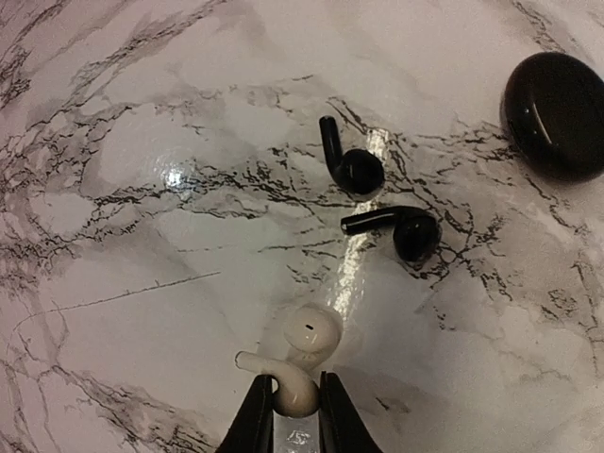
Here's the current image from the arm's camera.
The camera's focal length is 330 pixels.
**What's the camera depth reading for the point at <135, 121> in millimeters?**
Roughly 145 mm.

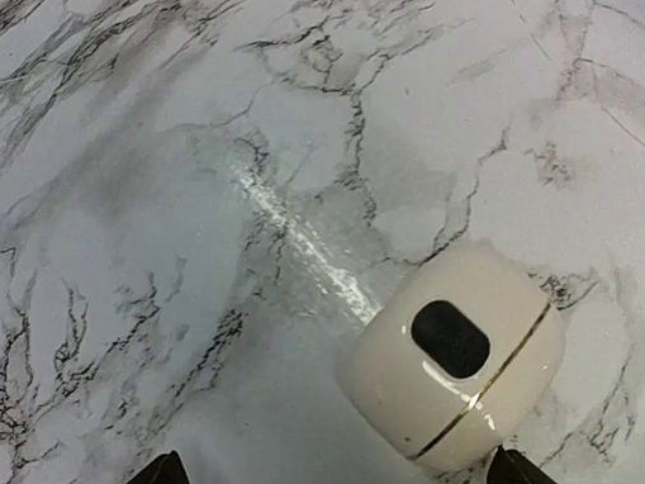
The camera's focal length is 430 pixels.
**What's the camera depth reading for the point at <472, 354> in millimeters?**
Roughly 86 mm.

